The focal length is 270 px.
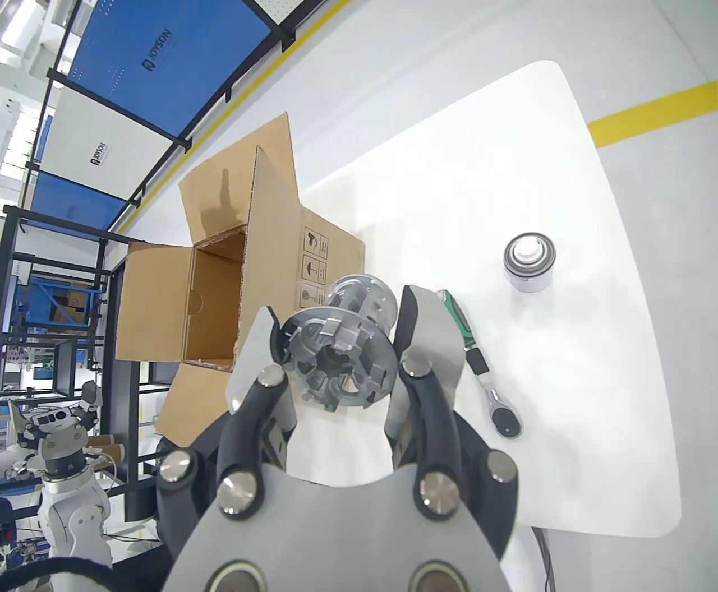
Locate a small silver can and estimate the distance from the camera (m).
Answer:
(530,269), 0.255 m

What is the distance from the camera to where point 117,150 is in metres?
2.46

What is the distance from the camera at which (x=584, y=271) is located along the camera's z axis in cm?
29.6

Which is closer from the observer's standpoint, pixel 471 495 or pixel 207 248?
pixel 471 495

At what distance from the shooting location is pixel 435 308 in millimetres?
107

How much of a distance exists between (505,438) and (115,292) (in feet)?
4.55

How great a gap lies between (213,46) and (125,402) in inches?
93.28

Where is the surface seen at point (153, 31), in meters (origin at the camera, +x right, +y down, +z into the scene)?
(-1.317, -1.746, 1.646)

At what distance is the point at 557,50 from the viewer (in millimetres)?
907

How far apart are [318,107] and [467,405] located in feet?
6.25

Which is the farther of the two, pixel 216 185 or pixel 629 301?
pixel 216 185

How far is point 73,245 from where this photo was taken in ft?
11.29

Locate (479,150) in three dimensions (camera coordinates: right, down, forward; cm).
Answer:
(19.2, -20.4, 38.5)

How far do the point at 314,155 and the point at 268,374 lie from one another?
1748 mm

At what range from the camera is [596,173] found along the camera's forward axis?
298 mm

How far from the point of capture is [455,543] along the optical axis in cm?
4.9

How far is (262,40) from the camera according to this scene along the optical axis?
1871 millimetres

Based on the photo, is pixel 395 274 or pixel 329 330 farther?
pixel 395 274

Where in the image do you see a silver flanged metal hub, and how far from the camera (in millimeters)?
[336,358], 111 millimeters
